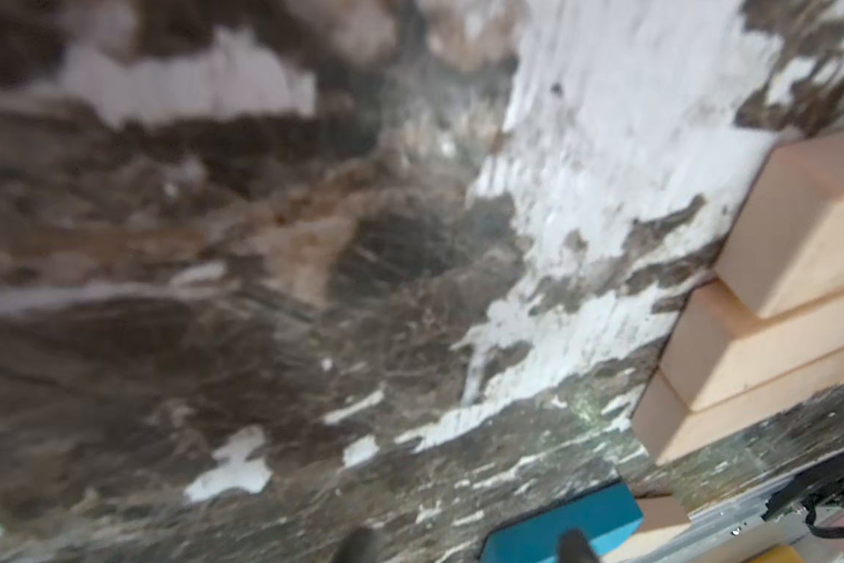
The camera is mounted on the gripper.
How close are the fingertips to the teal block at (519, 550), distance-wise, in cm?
8.6
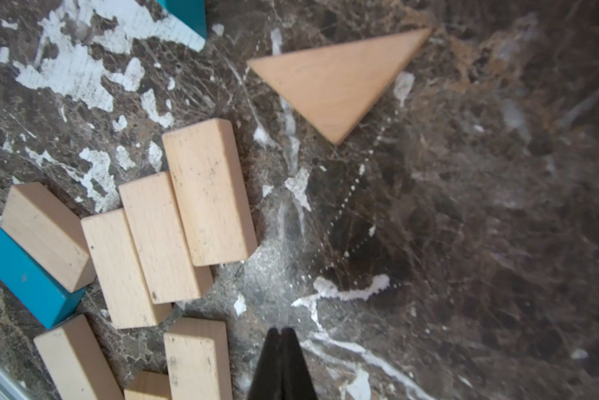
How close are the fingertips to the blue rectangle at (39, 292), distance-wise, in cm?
15.3
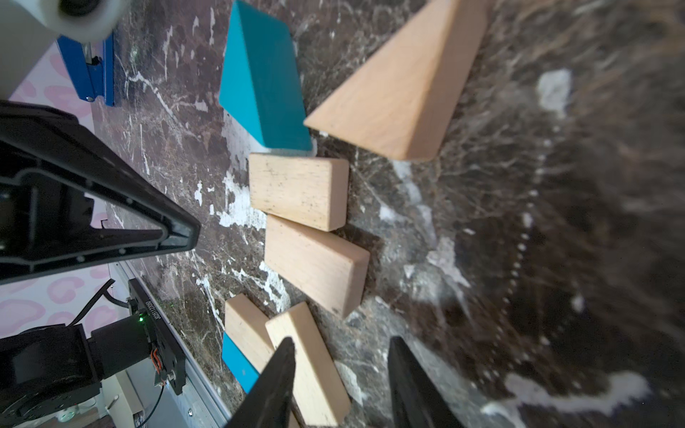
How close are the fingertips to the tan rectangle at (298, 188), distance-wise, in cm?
6.8
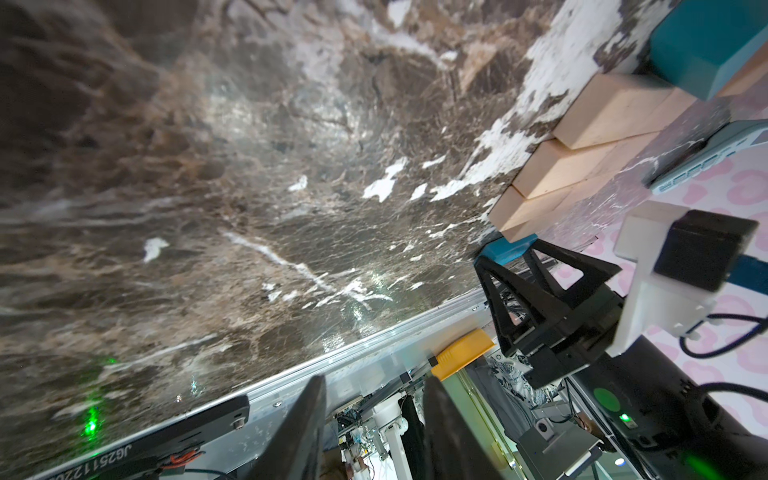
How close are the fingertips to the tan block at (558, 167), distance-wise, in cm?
14.5
